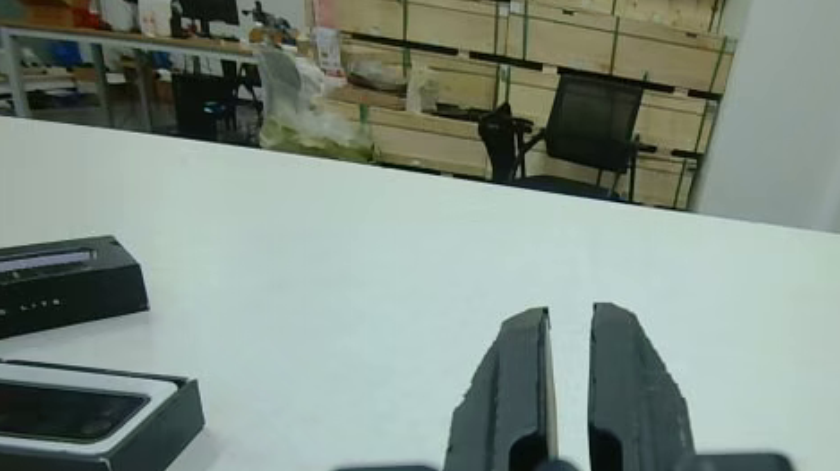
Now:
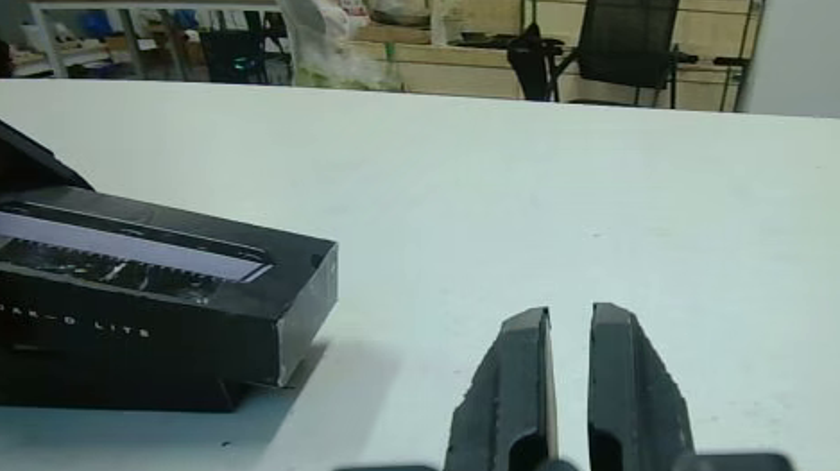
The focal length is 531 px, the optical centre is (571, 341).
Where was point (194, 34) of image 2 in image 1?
[166, 74]
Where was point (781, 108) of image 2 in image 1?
[729, 207]
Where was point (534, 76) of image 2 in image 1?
[503, 150]
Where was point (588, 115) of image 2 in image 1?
[548, 202]
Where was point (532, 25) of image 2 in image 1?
[505, 104]
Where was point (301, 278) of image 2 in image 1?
moved
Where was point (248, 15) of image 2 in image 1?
[224, 63]
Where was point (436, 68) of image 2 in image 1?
[407, 133]
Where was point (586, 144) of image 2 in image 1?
[544, 231]
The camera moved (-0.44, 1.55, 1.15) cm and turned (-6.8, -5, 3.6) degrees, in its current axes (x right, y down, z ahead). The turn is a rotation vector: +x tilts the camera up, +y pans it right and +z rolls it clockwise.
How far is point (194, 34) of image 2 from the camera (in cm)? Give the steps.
Same point in image 1: (166, 74)
Lens distortion: small
Without the rotation = (166, 74) rotated by (6.8, 5, -3.6) degrees = (195, 36)
Parallax in y = 36 - 34 = 2 px, too small to triangulate
Depth by eye ≈ 338.7 cm
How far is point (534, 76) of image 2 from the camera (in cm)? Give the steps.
Same point in image 1: (503, 150)
Lens distortion: small
Without the rotation = (503, 150) rotated by (6.8, 5, -3.6) degrees = (533, 81)
Parallax in y = 81 - 76 = 5 px, too small to triangulate
Depth by eye ≈ 221.5 cm
